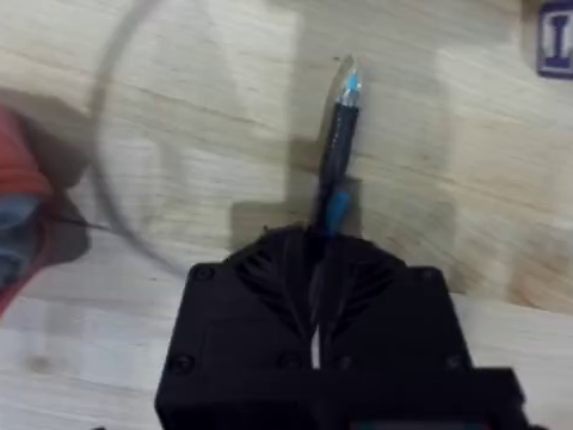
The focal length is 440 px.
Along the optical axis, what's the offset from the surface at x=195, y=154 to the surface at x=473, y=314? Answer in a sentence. The surface at x=473, y=314 is farther by 1.3 inches.
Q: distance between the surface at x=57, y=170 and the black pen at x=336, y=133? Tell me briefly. About 4.8 inches apart.
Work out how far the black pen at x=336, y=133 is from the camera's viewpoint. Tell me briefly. 7.4 inches, roughly.
